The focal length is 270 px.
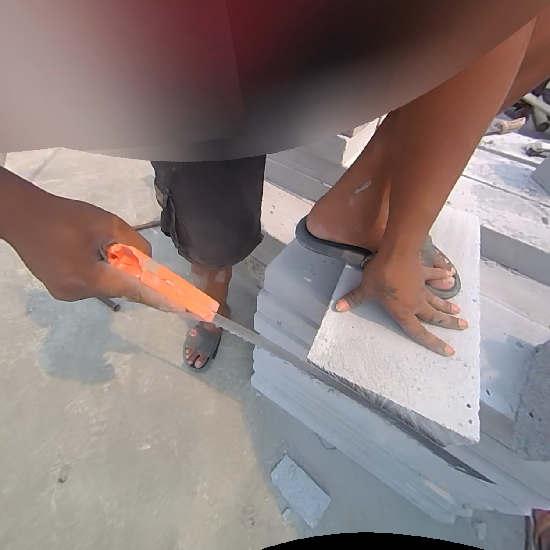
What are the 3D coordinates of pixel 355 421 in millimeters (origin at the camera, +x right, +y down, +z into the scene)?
(202, 366, 672)

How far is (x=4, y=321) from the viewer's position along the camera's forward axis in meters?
0.986

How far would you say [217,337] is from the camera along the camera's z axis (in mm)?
953

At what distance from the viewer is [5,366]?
35.38 inches

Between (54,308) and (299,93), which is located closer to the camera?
(299,93)

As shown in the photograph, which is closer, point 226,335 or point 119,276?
point 119,276

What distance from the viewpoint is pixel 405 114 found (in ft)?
0.854

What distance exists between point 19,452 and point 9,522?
0.153m

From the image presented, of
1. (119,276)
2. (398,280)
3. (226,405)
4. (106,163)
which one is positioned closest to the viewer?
(119,276)

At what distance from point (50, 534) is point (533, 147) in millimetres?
1773

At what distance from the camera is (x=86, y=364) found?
2.975ft

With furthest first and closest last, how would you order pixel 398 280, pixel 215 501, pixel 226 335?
pixel 226 335
pixel 215 501
pixel 398 280

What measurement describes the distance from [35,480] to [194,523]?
17.37 inches

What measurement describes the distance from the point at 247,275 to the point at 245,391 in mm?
407

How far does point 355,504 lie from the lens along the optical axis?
0.714 m

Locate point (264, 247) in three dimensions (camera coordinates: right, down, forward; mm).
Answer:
(-33, -84, 822)

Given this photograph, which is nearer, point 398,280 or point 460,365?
point 398,280

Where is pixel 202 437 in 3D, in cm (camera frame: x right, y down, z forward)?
(-21.4, 48.0, 79.2)

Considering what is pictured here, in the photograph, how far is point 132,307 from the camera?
105.2 centimetres

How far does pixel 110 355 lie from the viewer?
0.932m

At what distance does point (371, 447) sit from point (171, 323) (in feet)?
2.526

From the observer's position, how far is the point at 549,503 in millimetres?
446

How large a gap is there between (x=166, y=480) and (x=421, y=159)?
92.7 cm
